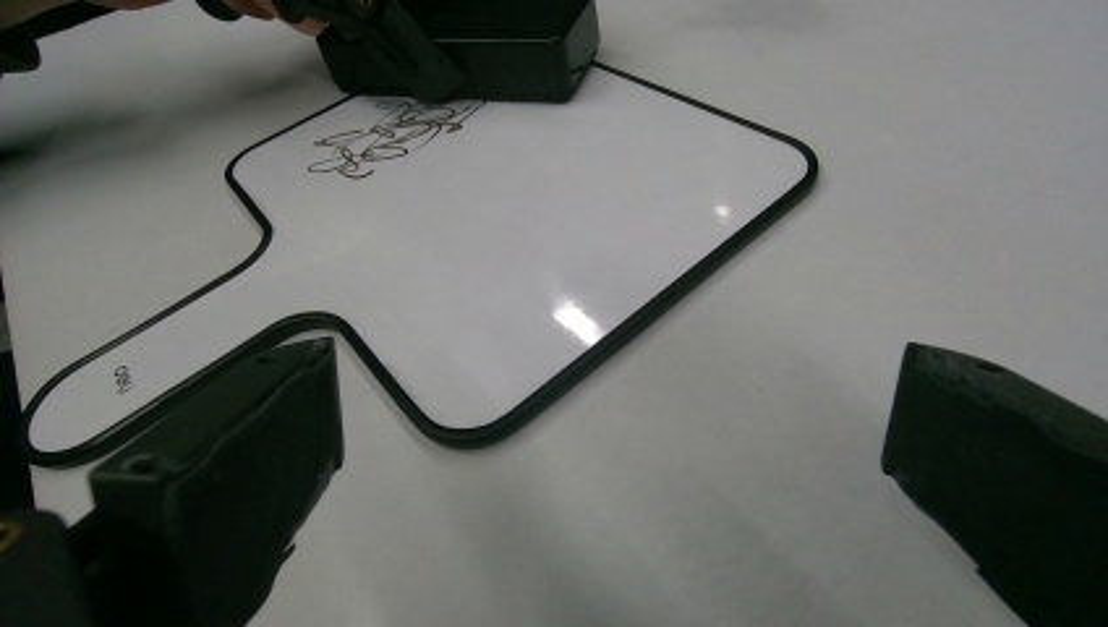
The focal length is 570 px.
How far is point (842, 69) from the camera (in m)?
0.236
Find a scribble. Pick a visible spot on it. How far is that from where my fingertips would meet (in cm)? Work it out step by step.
Where the fingertips would meet: pixel (598, 346), depth ≈ 11.2 cm
Scribble: pixel (414, 124), depth ≈ 25.5 cm
Ahead = object depth − fingertip depth = 25.5 − 11.2 = 14.3 cm
Right of the fingertips ≈ -7.1 cm
Down from the fingertips ≈ -9.1 cm
Distance = √(ahead² + right² + down²) = √(14.3² + (-7.1)² + (-9.1)²) = 18.4 cm
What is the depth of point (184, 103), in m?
0.319
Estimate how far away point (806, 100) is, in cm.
22.6
